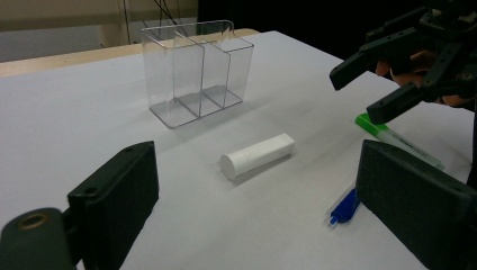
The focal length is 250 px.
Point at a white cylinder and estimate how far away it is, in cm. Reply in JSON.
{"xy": [252, 156], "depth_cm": 25.0}
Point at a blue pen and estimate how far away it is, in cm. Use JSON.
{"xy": [342, 214], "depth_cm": 22.7}
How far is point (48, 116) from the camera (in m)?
0.284
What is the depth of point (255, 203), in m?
0.232
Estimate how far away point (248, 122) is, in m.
0.333
